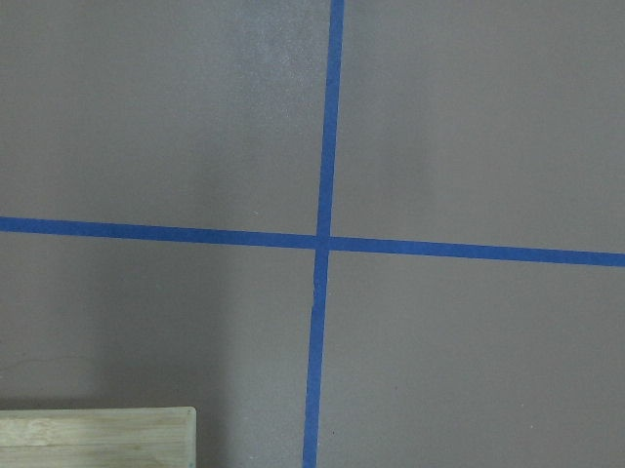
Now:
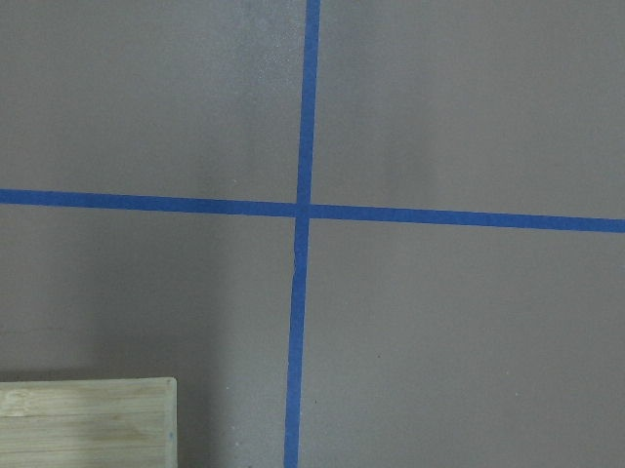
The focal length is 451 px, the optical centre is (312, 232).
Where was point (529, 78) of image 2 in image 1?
[546, 114]
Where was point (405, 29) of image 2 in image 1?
[425, 66]
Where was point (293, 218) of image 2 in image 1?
[313, 250]
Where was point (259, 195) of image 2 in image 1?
[279, 227]
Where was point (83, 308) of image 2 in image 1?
[105, 337]
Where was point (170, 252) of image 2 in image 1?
[191, 282]
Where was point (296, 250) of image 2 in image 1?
[315, 281]
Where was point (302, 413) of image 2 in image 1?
[319, 444]
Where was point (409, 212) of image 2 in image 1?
[427, 244]
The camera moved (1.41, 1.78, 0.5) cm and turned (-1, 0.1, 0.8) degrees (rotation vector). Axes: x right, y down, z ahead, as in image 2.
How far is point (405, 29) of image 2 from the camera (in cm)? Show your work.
Match in image 1: (425, 66)
Lens distortion: small
Corrected for the turn = (425, 66) rotated by (1, -0.1, -0.8) degrees = (423, 56)
Parallax in y = 56 - 29 = 27 px
Pixels from centre = 56 - 232 = -176 px
Depth = (focal length * move down - pixels from centre * move ahead) / parallax = (451 * 1.78 - (-176) * 0.5) / 27 = (802.78 - (-88)) / 27 = 890.78 / 27 = 33.0 cm
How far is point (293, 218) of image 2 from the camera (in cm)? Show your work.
Match in image 1: (313, 250)
Lens distortion: small
Corrected for the turn = (313, 250) rotated by (1, -0.1, -0.8) degrees = (312, 242)
Parallax in y = 242 - 218 = 24 px
Pixels from centre = 242 - 232 = 10 px
Depth = (focal length * move down - pixels from centre * move ahead) / parallax = (451 * 1.78 - 10 * 0.5) / 24 = (802.78 - 5) / 24 = 797.78 / 24 = 33.2 cm
